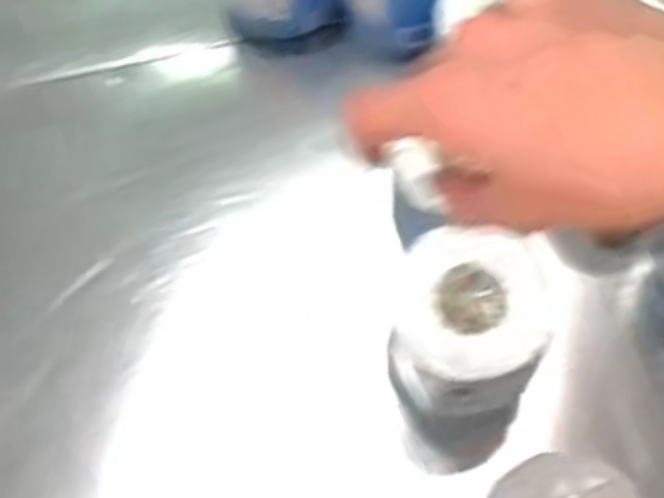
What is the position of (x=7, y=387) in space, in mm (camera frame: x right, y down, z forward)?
(-213, 90, 770)

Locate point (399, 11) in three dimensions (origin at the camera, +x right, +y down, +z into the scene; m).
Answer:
(0.049, -0.174, 0.787)

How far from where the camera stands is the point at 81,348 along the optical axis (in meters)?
0.795

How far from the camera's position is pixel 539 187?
0.323 meters

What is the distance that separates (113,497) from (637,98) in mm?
559

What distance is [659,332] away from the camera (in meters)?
0.744

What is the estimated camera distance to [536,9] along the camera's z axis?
1.086ft

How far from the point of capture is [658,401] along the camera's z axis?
746 millimetres

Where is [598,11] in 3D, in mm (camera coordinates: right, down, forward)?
(80, -72, 320)

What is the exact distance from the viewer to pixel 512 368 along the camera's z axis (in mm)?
646

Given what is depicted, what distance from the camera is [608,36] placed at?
316 mm

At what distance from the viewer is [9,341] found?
0.784 meters

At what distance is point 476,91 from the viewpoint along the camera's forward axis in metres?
0.334
